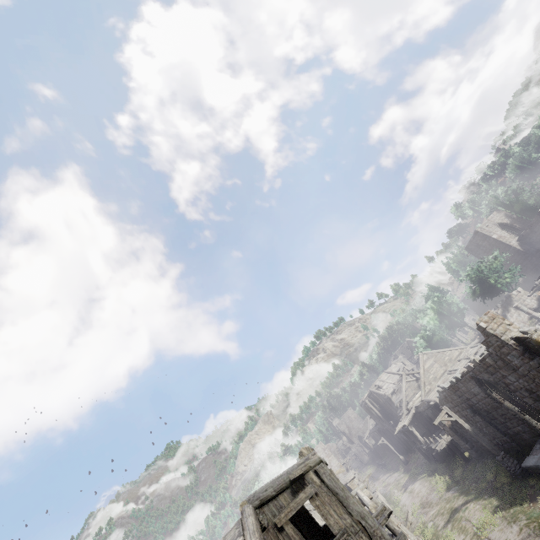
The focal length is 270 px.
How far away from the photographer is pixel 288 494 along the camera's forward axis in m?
7.72

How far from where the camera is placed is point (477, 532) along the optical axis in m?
15.4

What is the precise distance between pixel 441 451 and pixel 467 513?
16767 millimetres

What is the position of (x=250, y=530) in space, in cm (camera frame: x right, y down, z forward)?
(-48, 632, 655)

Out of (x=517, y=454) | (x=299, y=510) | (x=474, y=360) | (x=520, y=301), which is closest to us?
(x=299, y=510)

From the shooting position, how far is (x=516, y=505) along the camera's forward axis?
47.5ft

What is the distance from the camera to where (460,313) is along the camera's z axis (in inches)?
1596

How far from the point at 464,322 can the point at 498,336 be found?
33.0 meters

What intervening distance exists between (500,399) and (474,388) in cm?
137

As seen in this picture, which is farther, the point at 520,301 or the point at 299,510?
the point at 520,301

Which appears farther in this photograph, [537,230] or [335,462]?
[335,462]

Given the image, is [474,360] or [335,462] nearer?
[474,360]

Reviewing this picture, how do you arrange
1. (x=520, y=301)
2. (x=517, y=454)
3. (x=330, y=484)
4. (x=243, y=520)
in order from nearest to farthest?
(x=243, y=520), (x=330, y=484), (x=517, y=454), (x=520, y=301)

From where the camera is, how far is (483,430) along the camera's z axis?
66.0 ft

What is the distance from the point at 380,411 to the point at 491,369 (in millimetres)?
43316

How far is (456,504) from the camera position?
19.7 m

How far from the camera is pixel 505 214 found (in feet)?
127

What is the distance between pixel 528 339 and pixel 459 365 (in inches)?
786

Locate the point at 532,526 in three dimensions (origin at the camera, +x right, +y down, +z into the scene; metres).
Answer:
(12.05, 11.78, 12.38)

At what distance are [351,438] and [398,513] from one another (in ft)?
155

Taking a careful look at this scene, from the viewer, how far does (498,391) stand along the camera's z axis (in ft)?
56.1

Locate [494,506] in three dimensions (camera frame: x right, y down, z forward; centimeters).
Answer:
(1314, 1388, 1584)

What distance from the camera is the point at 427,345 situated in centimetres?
4309
